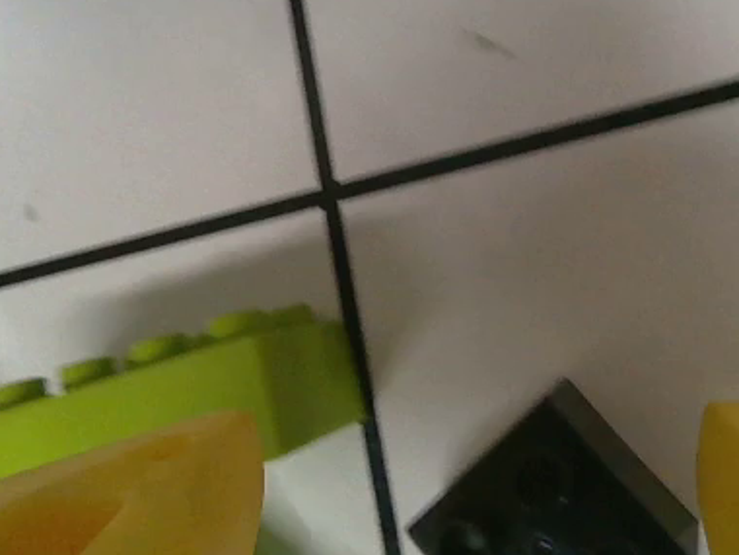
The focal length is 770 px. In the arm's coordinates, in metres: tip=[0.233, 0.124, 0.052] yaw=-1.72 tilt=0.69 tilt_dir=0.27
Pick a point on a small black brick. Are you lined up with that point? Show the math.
Small black brick: at (553, 520)
Spot straight below the gripper: (525, 416)
Offset right in the image ~ 0.003 m
Offset up in the image ~ -0.015 m
Image right, in the arm's axes = (cos(yaw), sin(yaw)) = (cos(-1.72), sin(-1.72)) = (-0.149, -0.989)
Image up, in the arm's axes = (-sin(yaw), cos(yaw)) = (0.989, -0.149)
Move = offset right * image right + offset up * image up = 0.003 * (-0.149, -0.989) + (-0.015) * (0.989, -0.149) = (-0.015, -0.001) m
Goal = tip + move = (0.233, 0.124) + (-0.015, -0.001) = (0.218, 0.123) m
Distance to move = sqrt((-0.015)**2 + (-0.001)**2) = 0.015 m
Lined up (within 0.02 m)? 0.015 < 0.02, so yes
